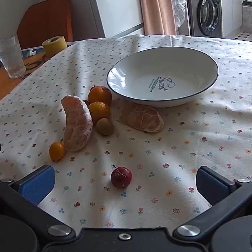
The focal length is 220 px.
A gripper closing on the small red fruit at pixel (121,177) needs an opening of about 25 millimetres.
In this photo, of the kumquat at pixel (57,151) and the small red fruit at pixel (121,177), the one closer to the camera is the small red fruit.
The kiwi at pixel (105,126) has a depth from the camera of 331 millimetres.
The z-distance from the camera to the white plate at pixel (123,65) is 449 millimetres.
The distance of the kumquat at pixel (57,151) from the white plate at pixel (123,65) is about 230 millimetres.
